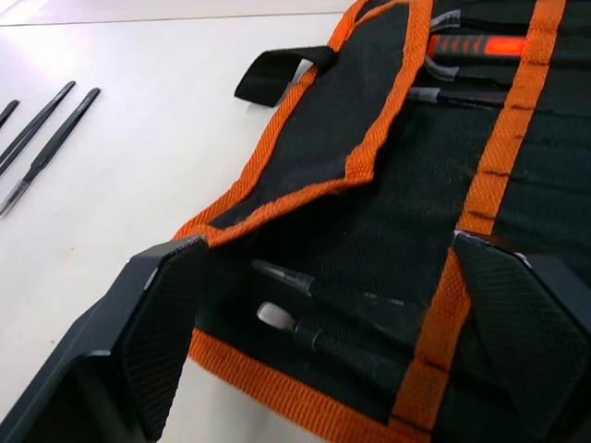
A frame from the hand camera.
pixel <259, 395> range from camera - 10 cm
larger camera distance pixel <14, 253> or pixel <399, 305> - pixel <14, 253>
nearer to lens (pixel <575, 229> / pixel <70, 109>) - pixel <575, 229>
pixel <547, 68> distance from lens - 13 cm
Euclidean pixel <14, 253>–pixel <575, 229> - 21 cm
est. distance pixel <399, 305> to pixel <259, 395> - 5 cm
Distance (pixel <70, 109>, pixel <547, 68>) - 26 cm
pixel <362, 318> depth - 10 cm
